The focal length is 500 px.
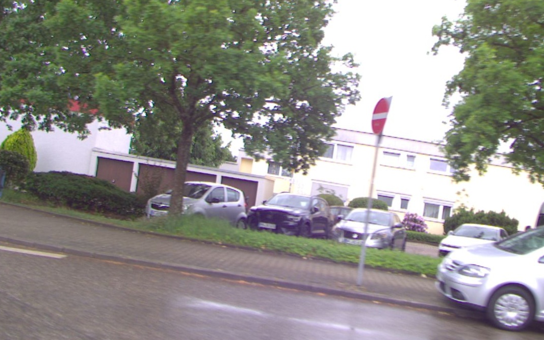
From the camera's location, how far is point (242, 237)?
11.0 meters

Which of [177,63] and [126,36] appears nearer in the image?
[126,36]

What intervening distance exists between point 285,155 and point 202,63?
10.1 feet

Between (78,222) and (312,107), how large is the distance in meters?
6.11

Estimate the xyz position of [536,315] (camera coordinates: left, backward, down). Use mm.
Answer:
(-3721, -6639, 1965)

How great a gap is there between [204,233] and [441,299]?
17.8 ft

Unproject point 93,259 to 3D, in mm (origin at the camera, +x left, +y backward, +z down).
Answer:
(2682, -7926, 1317)

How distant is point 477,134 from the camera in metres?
10.1

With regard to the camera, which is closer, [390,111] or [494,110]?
[390,111]

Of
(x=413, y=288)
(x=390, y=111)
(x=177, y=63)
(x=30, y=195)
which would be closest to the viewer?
(x=390, y=111)

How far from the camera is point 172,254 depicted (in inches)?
350

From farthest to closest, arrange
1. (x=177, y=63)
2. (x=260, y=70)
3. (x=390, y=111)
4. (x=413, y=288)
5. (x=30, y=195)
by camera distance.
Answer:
(x=30, y=195) > (x=260, y=70) > (x=177, y=63) > (x=413, y=288) > (x=390, y=111)

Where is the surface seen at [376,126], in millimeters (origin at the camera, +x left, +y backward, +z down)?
(-1734, -8239, -706)

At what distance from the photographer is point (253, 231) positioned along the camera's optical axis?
12447 mm

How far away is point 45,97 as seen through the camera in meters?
11.1

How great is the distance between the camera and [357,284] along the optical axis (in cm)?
802

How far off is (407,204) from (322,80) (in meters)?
20.9

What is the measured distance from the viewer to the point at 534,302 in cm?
656

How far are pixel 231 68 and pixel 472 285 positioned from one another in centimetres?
507

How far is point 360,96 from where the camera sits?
12.0 m

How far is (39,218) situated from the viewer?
1141 centimetres

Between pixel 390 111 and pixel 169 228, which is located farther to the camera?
pixel 169 228

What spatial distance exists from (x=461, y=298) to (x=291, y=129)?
744 cm
